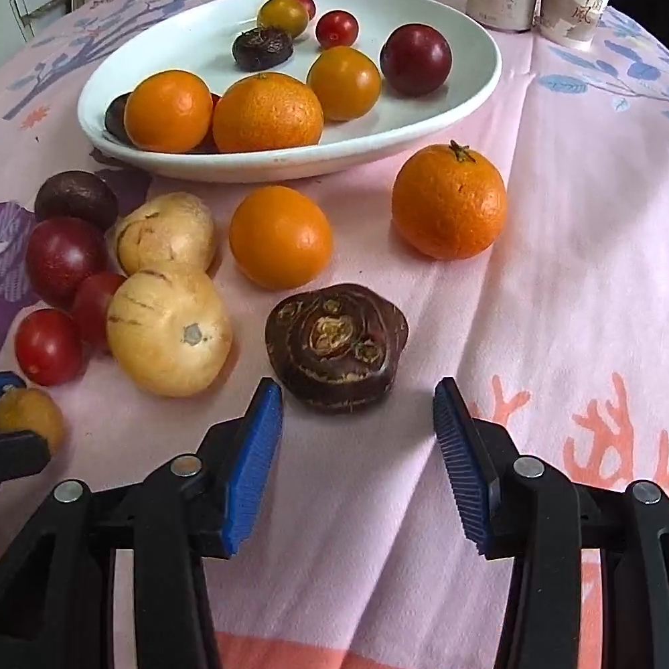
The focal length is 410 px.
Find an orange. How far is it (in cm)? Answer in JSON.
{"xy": [280, 234], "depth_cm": 13.4}
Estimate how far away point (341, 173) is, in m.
0.19
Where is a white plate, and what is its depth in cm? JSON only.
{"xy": [195, 41], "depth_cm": 26.3}
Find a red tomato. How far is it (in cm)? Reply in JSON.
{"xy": [49, 355], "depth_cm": 11.4}
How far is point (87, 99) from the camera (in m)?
0.18
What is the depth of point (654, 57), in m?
0.29
